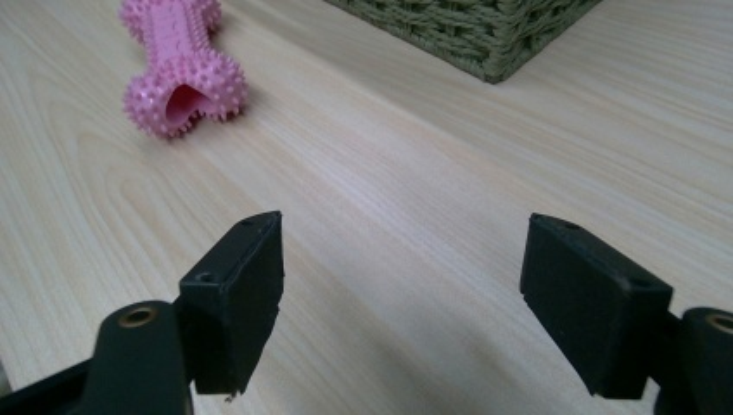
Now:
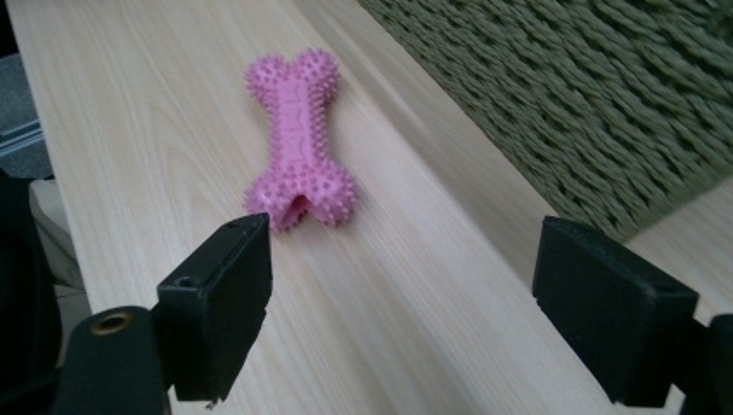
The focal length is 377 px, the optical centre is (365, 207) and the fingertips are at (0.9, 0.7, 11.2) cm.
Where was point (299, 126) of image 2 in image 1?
[175, 33]
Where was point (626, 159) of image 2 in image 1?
out of view
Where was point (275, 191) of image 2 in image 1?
[151, 81]
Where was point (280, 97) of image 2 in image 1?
[154, 17]
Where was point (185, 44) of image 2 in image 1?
[65, 21]
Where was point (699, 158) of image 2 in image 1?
out of view
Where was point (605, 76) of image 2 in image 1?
out of view
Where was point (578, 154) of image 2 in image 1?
out of view
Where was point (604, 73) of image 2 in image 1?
out of view
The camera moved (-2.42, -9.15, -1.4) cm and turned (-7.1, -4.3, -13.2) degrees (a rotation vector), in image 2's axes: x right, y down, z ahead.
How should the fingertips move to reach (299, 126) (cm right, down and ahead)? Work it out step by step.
Match in image 1: (175, 33)
Lens distortion: small
With the camera's turn undone = (175, 33) rotated by (7.1, 4.3, 13.2) degrees = (248, -59)
Disparity in y = -59 - 126 = -185 px
Pixels from centre = -59 - 207 = -266 px
Depth = (focal length * move down - pixels from centre * move ahead) / disparity = (377 * (-9.15) - (-266) * (-1.4)) / (-185) = (-3449.55 - 372.4) / (-185) = -3821.95 / (-185) = 20.7 cm
Right of the camera = (x - centre x) * depth / focal length = (299 - 365) * 20.7 / 377 = -3.6 cm
Down from the camera = (y - centre y) * depth / focal length = (126 - 207) * 20.7 / 377 = -4.4 cm
From the fingertips = (right, down, depth) - fingertips = (-3.6, -4.4, 20.7) - (0.9, 0.7, 11.2) = (-4.5, -5.1, 9.5) cm
Between the fingers? no
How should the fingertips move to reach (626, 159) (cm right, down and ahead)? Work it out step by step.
Match in image 1: out of view, so can't triangulate
Estimated depth: about 15.4 cm
Right of the camera = (x - centre x) * depth / focal length = (626 - 365) * 15.4 / 377 = 10.7 cm
Down from the camera = (y - centre y) * depth / focal length = (159 - 207) * 15.4 / 377 = -2.0 cm
From the fingertips = (right, down, depth) - fingertips = (10.7, -2.0, 15.4) - (0.9, 0.7, 11.2) = (9.8, -2.7, 4.2) cm
Between the fingers? no
